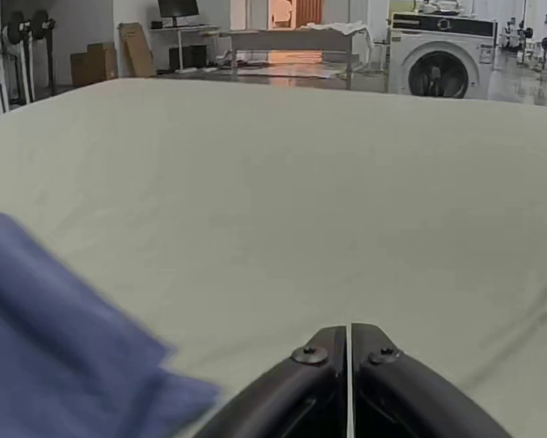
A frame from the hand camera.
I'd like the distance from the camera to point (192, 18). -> Point (192, 18) sits about 237.7 inches away.
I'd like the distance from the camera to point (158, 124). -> Point (158, 124) sits about 29.2 inches away.
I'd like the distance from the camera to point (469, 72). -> Point (469, 72) sits about 70.0 inches away.
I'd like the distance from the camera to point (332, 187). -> Point (332, 187) sits about 17.6 inches away.
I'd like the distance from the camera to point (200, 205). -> Point (200, 205) sits about 16.8 inches away.
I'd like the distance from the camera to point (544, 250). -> Point (544, 250) sits about 11.5 inches away.
